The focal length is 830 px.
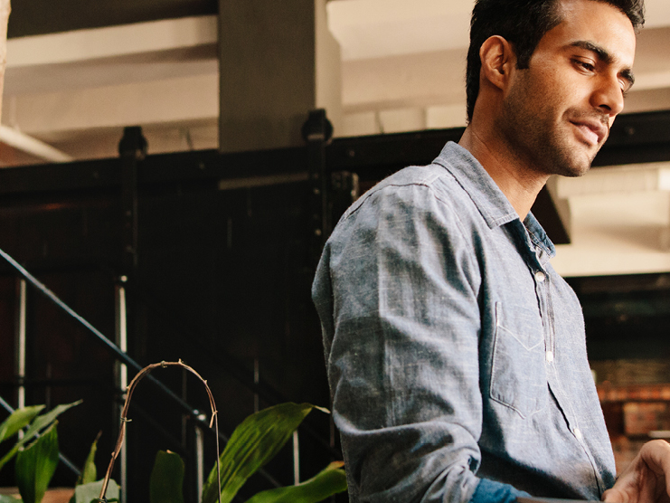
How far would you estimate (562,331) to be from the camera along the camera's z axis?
0.94 m

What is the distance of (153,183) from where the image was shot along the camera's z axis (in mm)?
4037

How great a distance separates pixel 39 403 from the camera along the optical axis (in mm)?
4286

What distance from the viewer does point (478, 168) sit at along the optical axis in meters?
0.91

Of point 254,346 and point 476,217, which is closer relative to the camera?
point 476,217

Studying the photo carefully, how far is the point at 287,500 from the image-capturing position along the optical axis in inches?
57.8

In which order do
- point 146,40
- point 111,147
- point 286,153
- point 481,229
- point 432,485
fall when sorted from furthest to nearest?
point 111,147
point 146,40
point 286,153
point 481,229
point 432,485

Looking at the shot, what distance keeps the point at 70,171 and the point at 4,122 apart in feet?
5.77

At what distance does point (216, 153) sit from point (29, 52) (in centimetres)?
155

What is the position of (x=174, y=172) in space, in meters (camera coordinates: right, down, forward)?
(-0.72, -0.37, 3.99)

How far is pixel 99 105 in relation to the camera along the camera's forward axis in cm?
572

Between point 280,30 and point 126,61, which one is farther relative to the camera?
point 126,61

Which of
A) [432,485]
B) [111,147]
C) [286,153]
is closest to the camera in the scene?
[432,485]

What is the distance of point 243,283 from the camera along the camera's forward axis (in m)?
3.80

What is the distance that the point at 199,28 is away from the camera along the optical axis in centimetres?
428

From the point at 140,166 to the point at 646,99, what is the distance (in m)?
3.31

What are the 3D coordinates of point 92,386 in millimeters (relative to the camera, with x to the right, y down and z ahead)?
(-1141, 647, 4195)

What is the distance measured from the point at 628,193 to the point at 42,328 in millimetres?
4037

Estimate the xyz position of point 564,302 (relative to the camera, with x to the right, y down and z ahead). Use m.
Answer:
(0.28, 0.06, 1.00)

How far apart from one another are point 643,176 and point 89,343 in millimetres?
3884

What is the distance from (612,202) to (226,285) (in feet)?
13.6

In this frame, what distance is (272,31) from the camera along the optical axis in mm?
3853

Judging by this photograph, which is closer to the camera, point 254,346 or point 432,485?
point 432,485
